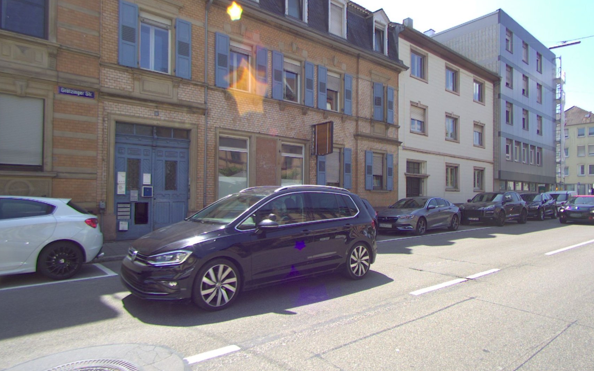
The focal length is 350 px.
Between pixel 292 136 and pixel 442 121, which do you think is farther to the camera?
pixel 442 121

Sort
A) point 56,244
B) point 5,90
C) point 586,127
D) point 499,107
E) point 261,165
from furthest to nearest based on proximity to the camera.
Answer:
point 586,127
point 499,107
point 261,165
point 5,90
point 56,244

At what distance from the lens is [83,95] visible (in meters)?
9.27

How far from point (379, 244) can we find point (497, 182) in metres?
25.3

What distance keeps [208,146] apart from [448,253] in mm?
8003

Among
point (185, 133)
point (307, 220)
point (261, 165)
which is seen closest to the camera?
point (307, 220)

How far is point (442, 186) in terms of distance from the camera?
71.4 feet

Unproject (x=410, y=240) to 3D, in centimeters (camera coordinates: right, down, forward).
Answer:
(335, 157, 1041)

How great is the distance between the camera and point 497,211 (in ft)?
56.2

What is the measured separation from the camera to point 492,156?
26600mm

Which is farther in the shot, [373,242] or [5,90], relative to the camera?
[5,90]

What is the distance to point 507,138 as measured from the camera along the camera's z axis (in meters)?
28.1

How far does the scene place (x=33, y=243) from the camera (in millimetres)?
5598

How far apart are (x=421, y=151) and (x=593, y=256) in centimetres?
1254

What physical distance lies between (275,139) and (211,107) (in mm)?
2862

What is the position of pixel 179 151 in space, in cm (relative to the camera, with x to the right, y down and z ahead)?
(-387, -110, 1128)

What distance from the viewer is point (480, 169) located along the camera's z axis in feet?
84.0

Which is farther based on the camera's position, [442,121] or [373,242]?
[442,121]

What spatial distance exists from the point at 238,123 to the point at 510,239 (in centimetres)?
967

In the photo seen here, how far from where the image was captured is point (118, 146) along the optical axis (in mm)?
10092

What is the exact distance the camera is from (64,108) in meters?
9.03

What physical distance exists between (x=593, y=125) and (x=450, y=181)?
49205 millimetres

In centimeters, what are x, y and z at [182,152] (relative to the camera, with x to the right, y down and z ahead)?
(-381, -106, 1134)
